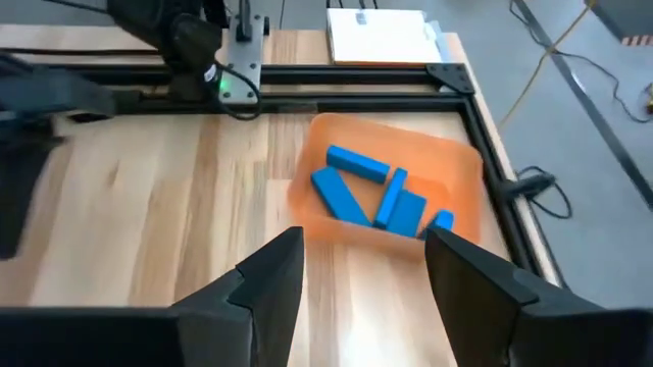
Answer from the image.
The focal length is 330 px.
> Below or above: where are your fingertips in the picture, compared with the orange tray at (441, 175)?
In the picture, the fingertips are below the orange tray at (441, 175).
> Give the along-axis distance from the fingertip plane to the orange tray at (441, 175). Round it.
29 cm along the approach axis.
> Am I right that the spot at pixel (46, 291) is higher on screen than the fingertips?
No.
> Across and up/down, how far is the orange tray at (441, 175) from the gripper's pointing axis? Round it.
It's 12 cm to the right and 8 cm down in the gripper's frame.
